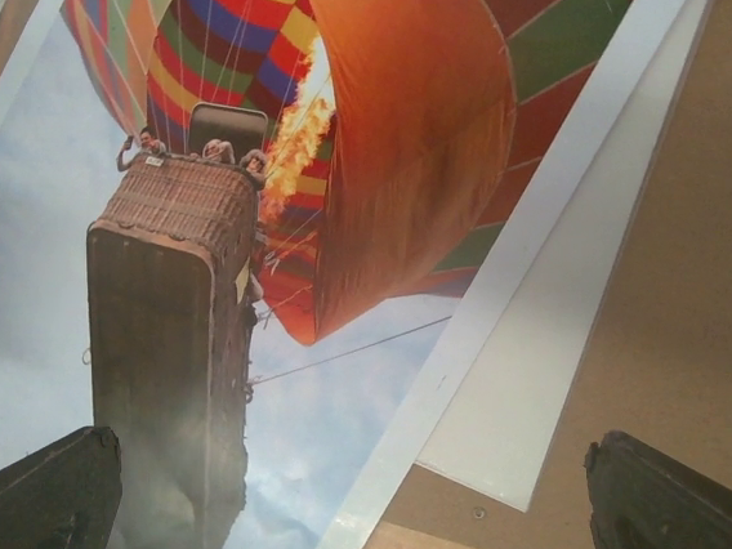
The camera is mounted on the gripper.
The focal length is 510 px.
Find out if the white sheet near (561,360) is farther than 10 centimeters from the camera Answer: Yes
The brown board near (696,257) is how far from the camera? (Unit: centimeters) Tell me briefly. Answer: Approximately 18.3 centimeters.
Of the two, point (462,90) and point (684,513), which one is farther back? Tell me briefly. Answer: Point (462,90) is farther.
How far does point (462,90) sit from the brown board near (696,257)? (Unit: centimeters) Tell me briefly. Answer: Just about 10.8 centimeters.
Where along the depth axis is point (313,250), counting from the camera? (Unit: centimeters) Tell me briefly. Answer: Its depth is about 22.1 centimeters.
Guess how far point (16,139) is from the lens. (Unit: centimeters) Tell me briefly. Answer: 27.4 centimeters, roughly.
From where this photo was taken, how far away is point (496,307)? (Unit: centimeters) Tell me briefly. Answer: Estimated at 19.9 centimeters.
